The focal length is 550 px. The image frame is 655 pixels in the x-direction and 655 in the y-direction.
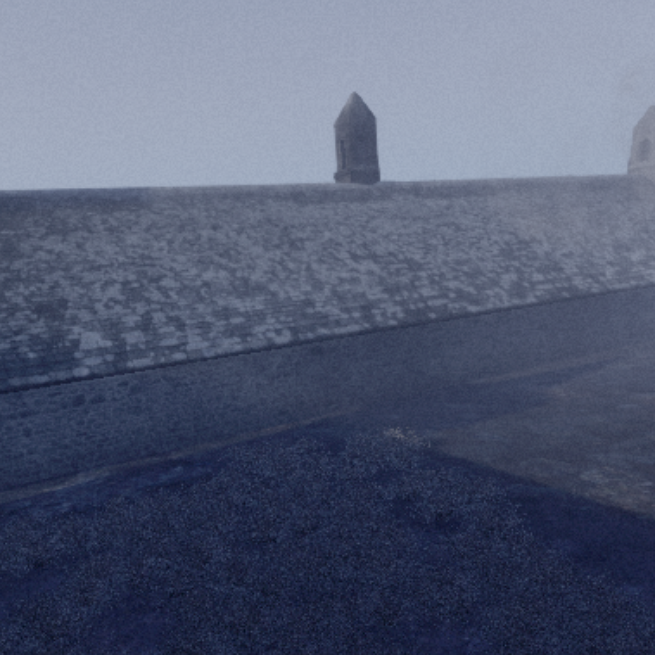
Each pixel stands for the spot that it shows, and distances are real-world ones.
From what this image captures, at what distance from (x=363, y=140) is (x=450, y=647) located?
25.6 metres

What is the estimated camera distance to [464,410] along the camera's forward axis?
64.6 ft

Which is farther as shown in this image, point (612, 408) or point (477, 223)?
point (477, 223)

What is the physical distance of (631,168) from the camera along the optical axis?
4143cm

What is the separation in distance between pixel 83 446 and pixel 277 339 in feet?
23.9

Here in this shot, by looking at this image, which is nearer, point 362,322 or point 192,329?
point 192,329

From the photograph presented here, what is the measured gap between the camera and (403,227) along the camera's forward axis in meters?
27.3

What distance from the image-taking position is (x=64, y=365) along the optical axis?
1551cm

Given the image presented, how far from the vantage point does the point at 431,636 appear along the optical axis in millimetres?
7601

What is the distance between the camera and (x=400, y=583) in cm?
843

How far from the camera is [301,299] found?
21030mm

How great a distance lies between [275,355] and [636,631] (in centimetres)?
1354

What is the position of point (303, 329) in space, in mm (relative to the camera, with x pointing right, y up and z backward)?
(-947, -147, -19932)

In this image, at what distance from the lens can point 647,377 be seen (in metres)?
22.8

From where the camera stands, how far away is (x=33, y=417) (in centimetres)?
1486

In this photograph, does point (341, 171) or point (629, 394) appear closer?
point (629, 394)

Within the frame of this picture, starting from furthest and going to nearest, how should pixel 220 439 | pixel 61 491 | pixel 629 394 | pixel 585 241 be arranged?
1. pixel 585 241
2. pixel 629 394
3. pixel 220 439
4. pixel 61 491

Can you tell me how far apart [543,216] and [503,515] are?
81.3 ft

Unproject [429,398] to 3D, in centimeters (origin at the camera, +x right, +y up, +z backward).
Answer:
(382, -284, -2179)

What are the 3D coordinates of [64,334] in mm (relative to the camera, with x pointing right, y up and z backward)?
(-8110, -218, -16296)

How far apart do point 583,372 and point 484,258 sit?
6.74 meters

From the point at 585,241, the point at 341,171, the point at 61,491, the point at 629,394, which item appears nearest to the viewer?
the point at 61,491

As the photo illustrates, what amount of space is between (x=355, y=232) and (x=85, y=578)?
19.6m
